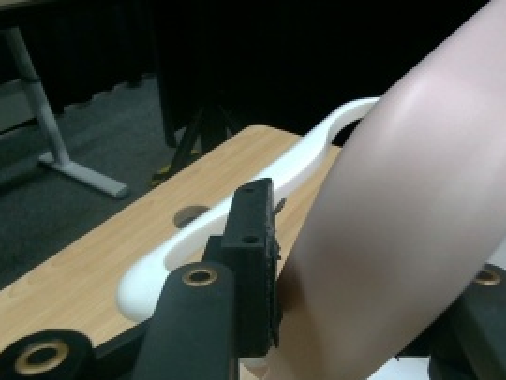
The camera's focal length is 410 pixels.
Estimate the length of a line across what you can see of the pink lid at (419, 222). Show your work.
True size: about 3.1 cm
Edges: (338, 162), (480, 268)
Size in pixels = sqrt((480 - 338)^2 + (268 - 162)^2) = 177 px
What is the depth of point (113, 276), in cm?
41.0
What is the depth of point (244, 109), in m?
1.358
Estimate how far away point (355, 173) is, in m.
0.072
